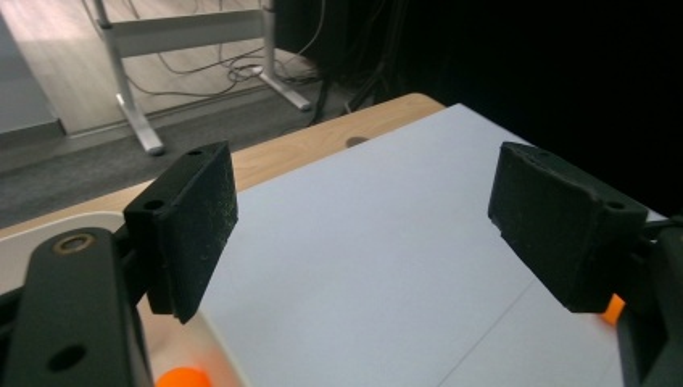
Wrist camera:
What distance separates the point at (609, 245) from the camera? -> That's 7.2 centimetres.
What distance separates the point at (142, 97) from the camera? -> That's 184.2 centimetres.
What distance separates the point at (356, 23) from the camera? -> That's 179.9 centimetres.
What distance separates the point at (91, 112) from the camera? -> That's 169.1 centimetres.
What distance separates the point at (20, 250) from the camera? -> That's 19.0 centimetres.
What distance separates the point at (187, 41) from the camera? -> That's 169.3 centimetres.
